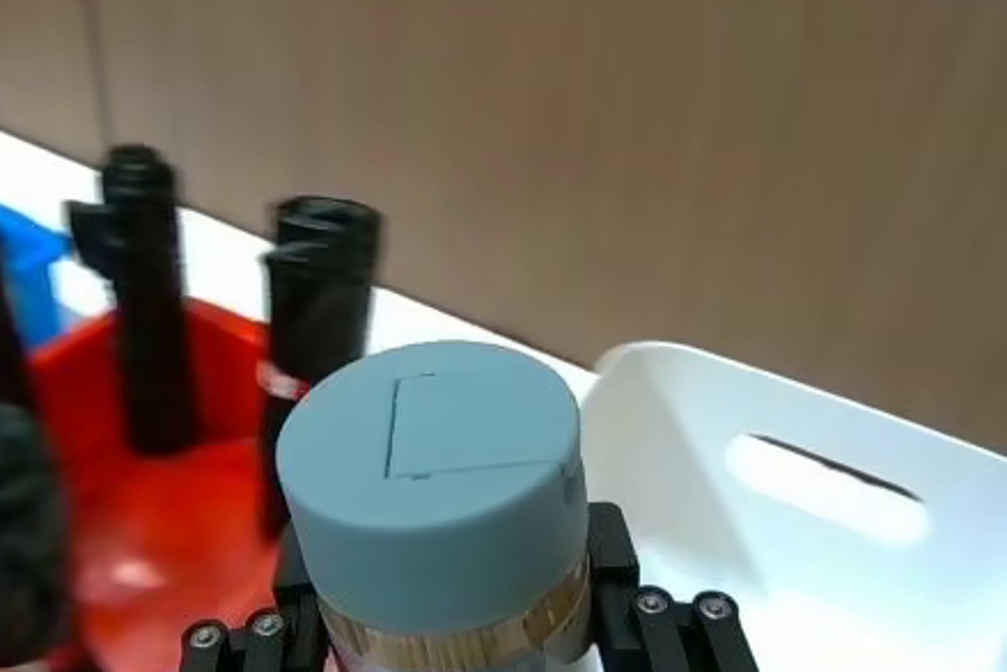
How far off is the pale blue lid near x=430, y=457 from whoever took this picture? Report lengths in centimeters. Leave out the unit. 12.4
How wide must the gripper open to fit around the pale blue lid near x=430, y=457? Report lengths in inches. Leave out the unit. 1.6
